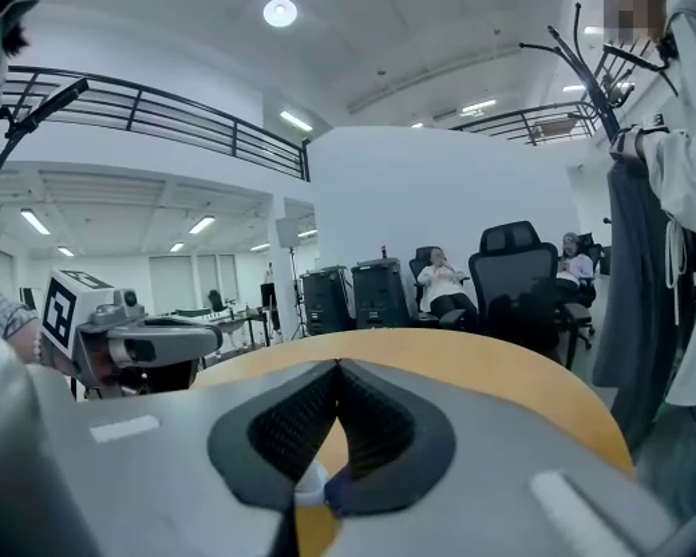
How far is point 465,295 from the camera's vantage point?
188.3 centimetres

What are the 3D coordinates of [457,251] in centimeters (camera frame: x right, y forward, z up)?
(129.2, 221.2, 31.4)

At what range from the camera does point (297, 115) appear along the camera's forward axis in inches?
151.72

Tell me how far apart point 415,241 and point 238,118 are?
10.441 ft

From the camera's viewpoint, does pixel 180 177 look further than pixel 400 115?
No

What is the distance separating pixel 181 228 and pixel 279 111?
134.74 inches

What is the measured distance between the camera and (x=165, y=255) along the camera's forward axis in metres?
4.457

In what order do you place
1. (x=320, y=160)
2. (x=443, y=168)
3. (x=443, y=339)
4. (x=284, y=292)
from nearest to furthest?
(x=443, y=339) < (x=443, y=168) < (x=284, y=292) < (x=320, y=160)

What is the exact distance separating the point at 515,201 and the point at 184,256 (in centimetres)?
739.8

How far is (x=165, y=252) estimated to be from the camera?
437.1 cm

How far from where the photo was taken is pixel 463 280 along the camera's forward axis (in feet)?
6.863

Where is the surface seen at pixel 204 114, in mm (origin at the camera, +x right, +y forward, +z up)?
(-1933, 1856, 2183)

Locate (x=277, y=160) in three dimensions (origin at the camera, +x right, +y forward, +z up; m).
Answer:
(-1.258, 3.156, 2.118)

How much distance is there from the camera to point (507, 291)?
968mm

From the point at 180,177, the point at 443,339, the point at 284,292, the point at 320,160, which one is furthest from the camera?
the point at 320,160

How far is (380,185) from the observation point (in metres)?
2.644

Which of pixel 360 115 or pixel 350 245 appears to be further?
pixel 360 115

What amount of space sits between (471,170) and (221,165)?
3058 mm

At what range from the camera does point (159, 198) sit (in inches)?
86.23

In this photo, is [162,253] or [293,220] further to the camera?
[162,253]

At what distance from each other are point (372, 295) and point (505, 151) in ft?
7.646

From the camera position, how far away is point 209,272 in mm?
5346

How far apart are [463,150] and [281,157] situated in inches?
108.65
